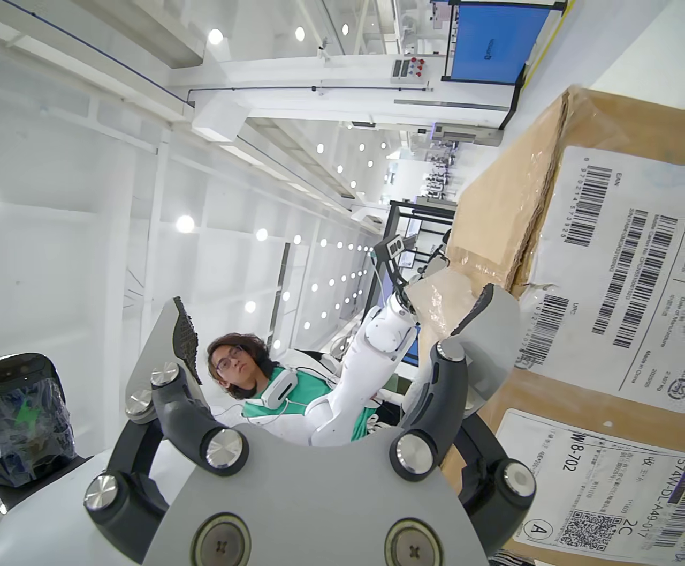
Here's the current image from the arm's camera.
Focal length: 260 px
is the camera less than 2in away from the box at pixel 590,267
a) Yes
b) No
b
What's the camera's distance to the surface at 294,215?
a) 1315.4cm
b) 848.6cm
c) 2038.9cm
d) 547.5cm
d
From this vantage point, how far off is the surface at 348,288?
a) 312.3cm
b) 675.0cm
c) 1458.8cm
b
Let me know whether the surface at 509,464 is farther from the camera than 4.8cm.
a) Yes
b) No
a
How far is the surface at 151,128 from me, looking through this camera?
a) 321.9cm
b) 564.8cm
a
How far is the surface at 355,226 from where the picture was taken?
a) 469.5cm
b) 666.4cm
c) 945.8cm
b
